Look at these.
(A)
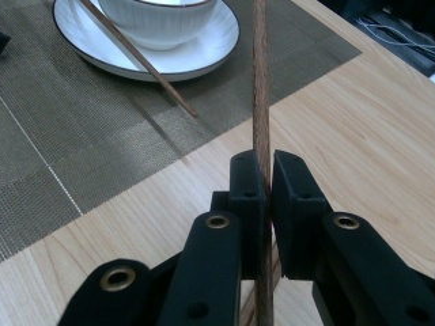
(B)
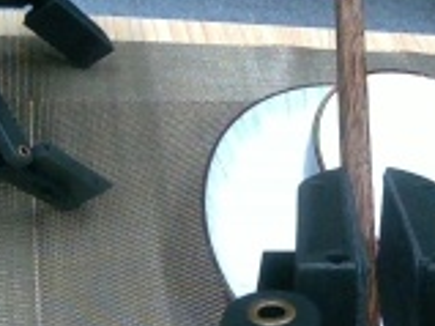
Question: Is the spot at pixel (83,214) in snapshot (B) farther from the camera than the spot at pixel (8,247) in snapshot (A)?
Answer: Yes

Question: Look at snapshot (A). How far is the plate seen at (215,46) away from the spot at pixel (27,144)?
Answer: ~20.5 centimetres

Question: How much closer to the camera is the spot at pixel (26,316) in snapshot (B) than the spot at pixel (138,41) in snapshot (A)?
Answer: 4.6 centimetres

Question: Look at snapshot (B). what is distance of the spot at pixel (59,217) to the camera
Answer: ~27.6 centimetres

